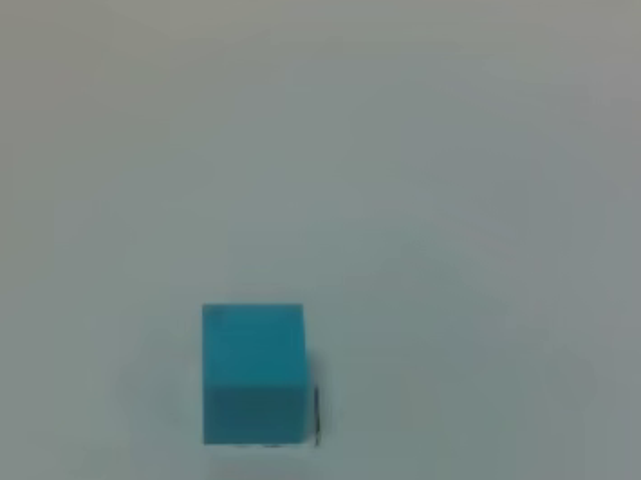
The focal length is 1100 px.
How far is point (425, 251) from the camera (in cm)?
51.7
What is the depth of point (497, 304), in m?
0.498
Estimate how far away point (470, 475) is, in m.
0.438
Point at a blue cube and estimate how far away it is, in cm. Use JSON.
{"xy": [251, 369], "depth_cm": 41.7}
